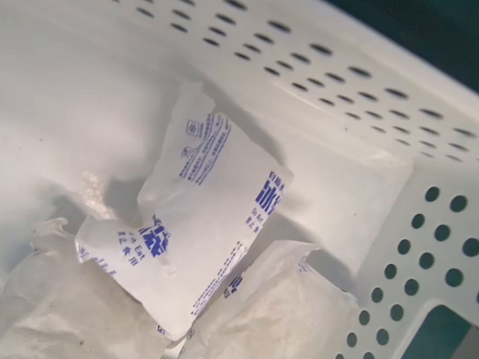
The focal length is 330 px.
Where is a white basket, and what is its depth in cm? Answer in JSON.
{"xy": [44, 5], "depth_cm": 15.2}
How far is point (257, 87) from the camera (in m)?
0.17
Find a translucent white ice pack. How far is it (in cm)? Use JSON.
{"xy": [215, 185], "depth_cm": 14.9}
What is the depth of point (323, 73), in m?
0.12
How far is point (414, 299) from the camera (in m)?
0.17
